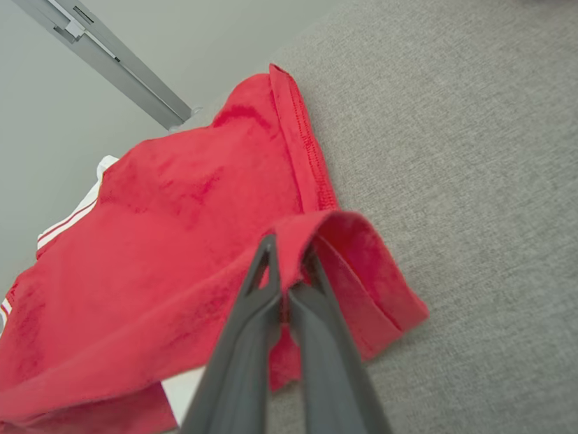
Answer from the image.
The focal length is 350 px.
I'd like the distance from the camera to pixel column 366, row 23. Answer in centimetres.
I'd say 27.9 cm.
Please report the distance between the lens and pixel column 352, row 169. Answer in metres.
Approximately 0.201 m.
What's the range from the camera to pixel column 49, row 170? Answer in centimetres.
About 74.8 cm.
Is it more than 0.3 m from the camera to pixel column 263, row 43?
Yes
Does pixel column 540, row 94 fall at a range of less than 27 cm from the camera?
Yes
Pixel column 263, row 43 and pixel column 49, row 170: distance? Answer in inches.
That's roughly 21.8 in.
